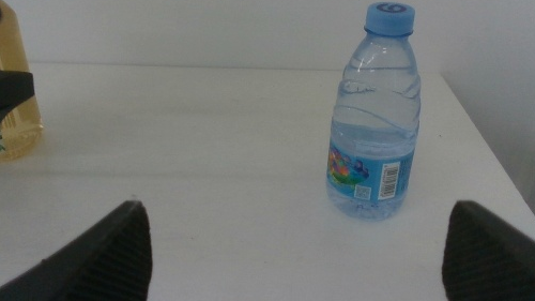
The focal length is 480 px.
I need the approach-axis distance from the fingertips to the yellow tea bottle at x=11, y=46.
Approx. 30.3 centimetres.

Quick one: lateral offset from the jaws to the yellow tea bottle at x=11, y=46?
Left: 22.9 centimetres.

